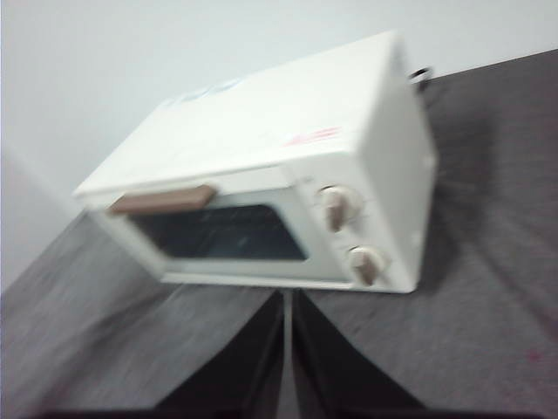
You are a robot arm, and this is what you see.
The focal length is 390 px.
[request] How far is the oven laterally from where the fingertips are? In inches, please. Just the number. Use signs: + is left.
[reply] +0.5
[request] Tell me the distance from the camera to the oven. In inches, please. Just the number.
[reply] 12.7
